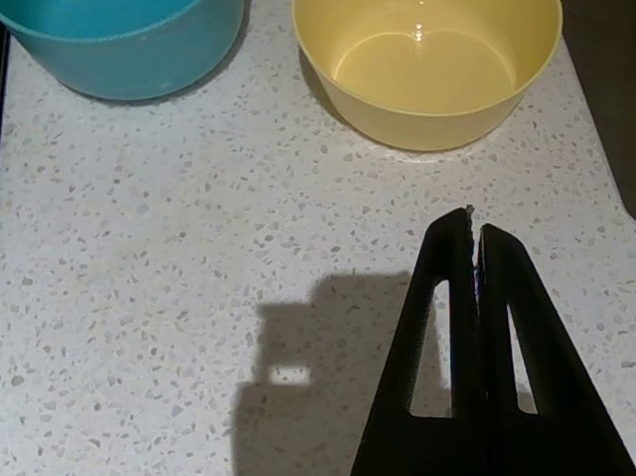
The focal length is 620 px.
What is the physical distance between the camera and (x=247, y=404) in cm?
26.1

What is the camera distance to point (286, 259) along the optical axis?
28.8 cm

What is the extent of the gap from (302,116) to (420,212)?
0.262 feet

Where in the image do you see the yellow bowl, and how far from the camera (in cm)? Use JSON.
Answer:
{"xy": [426, 30], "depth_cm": 33.4}

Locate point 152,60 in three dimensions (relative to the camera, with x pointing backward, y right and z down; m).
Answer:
(-0.298, -0.074, -0.081)

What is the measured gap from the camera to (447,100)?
0.314 m

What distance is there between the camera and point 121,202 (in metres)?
0.309

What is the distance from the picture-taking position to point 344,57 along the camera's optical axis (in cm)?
33.2

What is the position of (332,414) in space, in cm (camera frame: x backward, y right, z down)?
(-25.5, 0.7, 7.4)

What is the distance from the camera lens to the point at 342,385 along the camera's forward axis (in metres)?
0.260

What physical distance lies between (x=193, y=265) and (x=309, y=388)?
7.9 cm

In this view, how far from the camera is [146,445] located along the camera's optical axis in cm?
25.8

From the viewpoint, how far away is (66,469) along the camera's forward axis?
0.257 m

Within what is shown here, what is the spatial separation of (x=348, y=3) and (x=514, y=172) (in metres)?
0.129

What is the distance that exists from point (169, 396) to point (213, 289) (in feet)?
0.164
